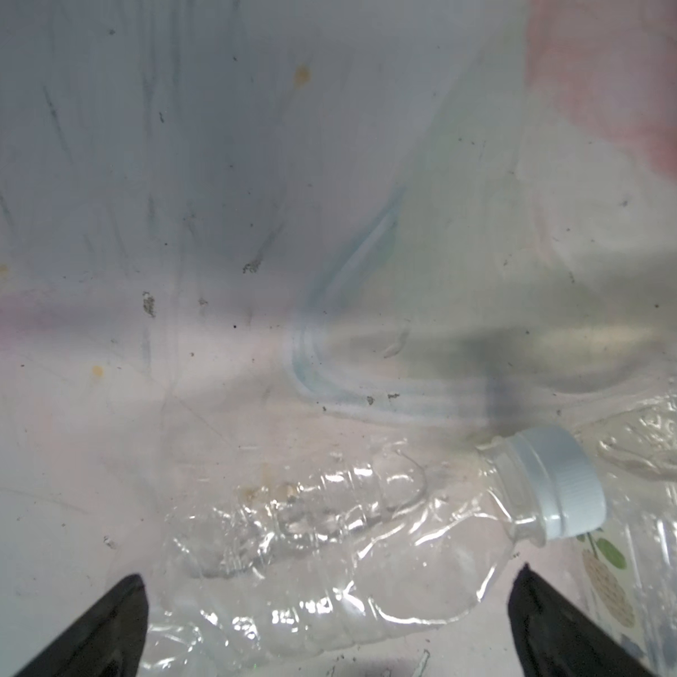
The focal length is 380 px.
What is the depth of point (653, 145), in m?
0.126
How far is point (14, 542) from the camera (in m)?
0.172
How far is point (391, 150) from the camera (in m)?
0.130
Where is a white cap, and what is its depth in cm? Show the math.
Position in the image: (561, 471)
Opposite edges: (533, 490), (592, 465)
Apparent span = √((592 - 533)² + (490 - 465)²) = 64 px
Physical span ≈ 1.9 cm
Depth = focal length × physical span / apparent span = 380 × 1.9 / 64 = 11.3 cm
